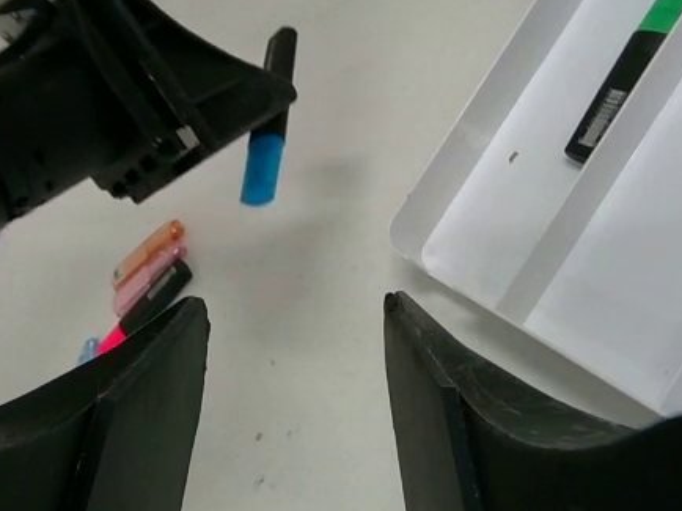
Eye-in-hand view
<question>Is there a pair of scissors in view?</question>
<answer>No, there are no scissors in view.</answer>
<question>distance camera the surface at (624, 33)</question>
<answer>34.0 centimeters, roughly.</answer>
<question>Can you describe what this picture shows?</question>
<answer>A black gripper holds a black marker with a blue end above a pale surface, with more pens and markers lying to the left and a white divided tray holding a black and green marker to the right.</answer>
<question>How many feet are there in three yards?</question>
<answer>There are nine feet in three yards.</answer>
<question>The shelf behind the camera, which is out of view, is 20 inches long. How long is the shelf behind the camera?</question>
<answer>20 inches</answer>
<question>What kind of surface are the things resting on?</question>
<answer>They are resting on a plain, pale flat surface with a few small specks on it.</answer>
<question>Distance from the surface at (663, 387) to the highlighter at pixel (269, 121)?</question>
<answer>That's roughly 21.8 centimeters.</answer>
